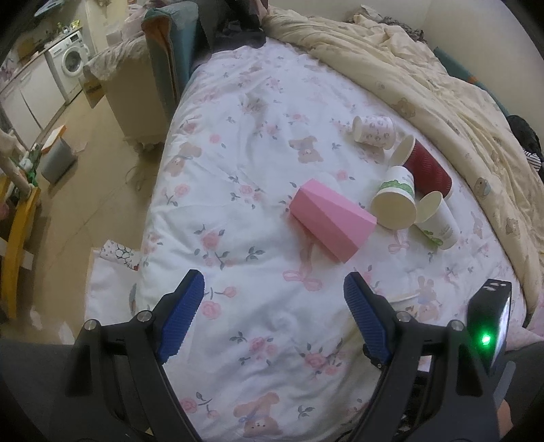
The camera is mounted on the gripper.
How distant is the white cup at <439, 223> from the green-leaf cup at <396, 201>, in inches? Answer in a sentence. The actual distance between the green-leaf cup at <396, 201> and the white cup at <439, 223> is close to 3.5 in.
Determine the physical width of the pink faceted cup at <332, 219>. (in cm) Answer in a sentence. From the image, the width of the pink faceted cup at <332, 219> is estimated at 5.7 cm.
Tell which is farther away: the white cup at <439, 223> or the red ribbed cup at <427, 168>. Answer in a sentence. When the white cup at <439, 223> and the red ribbed cup at <427, 168> are compared by camera distance, the farther is the red ribbed cup.
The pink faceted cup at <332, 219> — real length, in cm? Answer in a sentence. Lengthwise, the pink faceted cup at <332, 219> comes in at around 9.3 cm.
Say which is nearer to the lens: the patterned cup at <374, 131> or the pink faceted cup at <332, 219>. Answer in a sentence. Measured from the camera, the closer of the patterned cup at <374, 131> and the pink faceted cup at <332, 219> is the pink faceted cup.
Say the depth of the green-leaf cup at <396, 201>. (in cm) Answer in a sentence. Looking through the camera, the green-leaf cup at <396, 201> is about 24.0 cm away.
